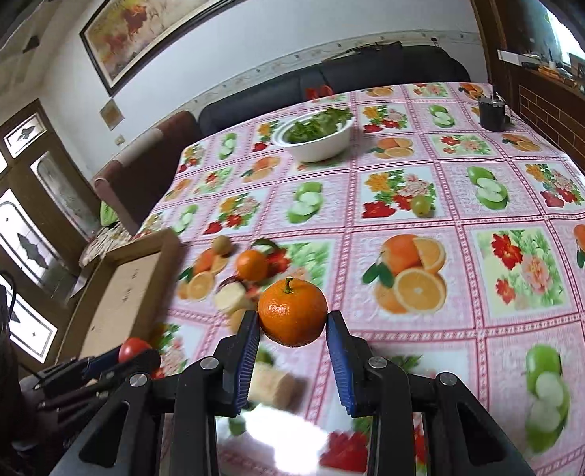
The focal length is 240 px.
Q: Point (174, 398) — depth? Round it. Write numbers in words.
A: Six centimetres.
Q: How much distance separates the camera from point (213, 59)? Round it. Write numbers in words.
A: One hundred forty centimetres.
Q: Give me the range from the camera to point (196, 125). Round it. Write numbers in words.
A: One hundred seventy-five centimetres.
